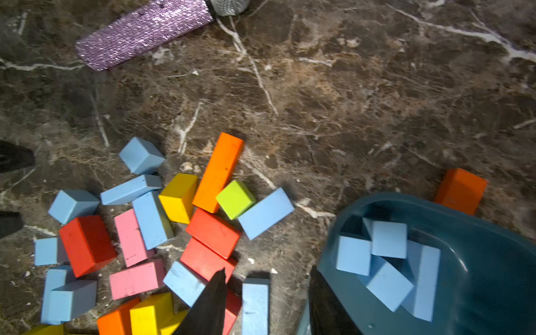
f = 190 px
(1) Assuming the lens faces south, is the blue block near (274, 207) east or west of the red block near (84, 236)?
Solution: west
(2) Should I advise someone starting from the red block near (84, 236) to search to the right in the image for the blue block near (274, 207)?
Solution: yes
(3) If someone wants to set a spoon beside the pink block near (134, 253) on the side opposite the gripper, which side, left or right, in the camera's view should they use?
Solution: left
